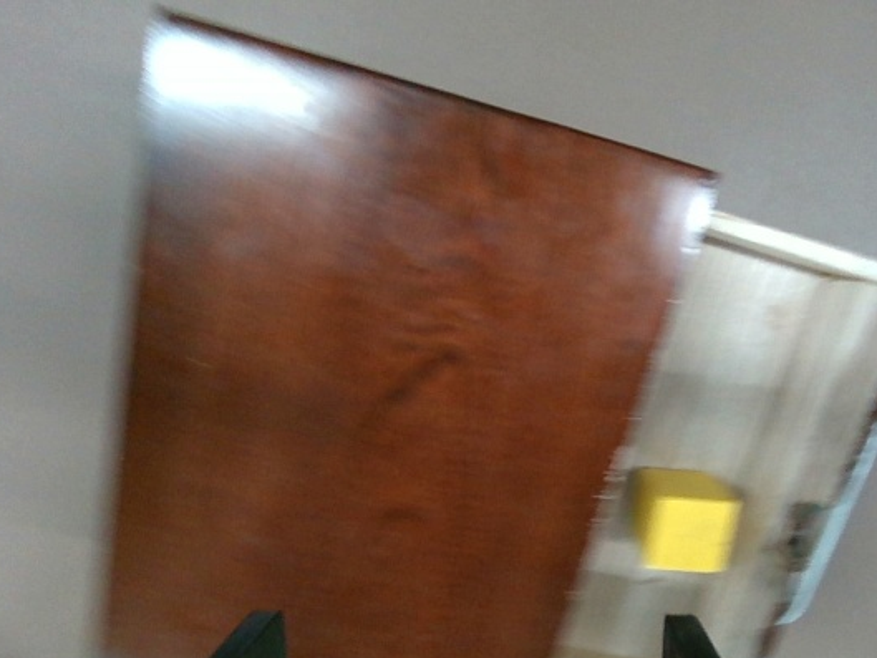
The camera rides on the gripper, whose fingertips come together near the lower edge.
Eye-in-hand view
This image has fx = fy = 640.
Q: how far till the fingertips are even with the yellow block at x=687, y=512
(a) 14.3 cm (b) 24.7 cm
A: (b) 24.7 cm
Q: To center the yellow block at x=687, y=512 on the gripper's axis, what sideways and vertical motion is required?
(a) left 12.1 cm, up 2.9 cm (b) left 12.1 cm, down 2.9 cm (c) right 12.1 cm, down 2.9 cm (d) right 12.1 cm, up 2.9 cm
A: (c) right 12.1 cm, down 2.9 cm
